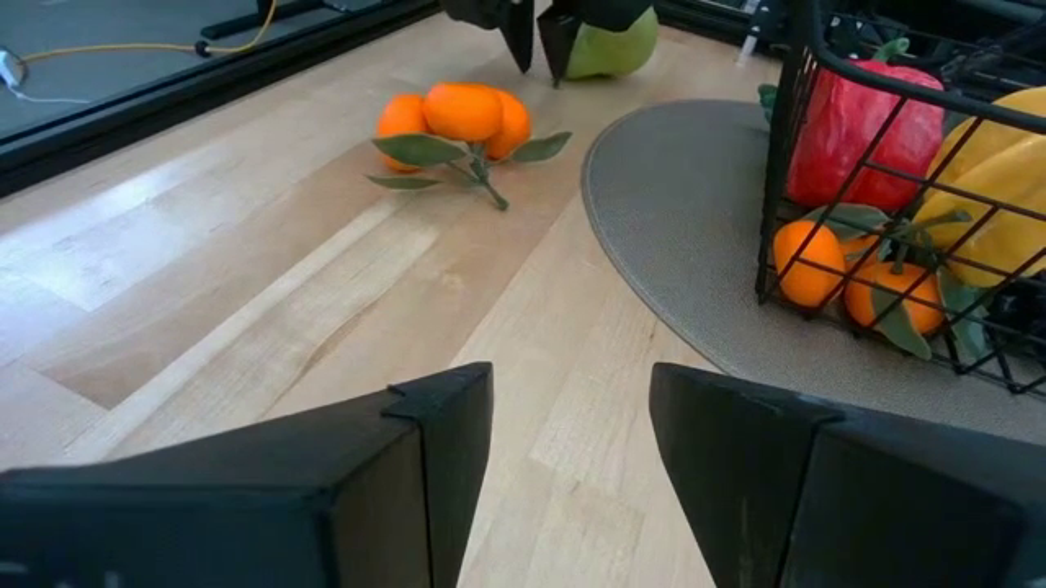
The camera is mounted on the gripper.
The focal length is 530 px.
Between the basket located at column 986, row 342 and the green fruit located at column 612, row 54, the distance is 33.8 centimeters.
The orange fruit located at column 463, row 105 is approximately 4.3 centimeters in width.
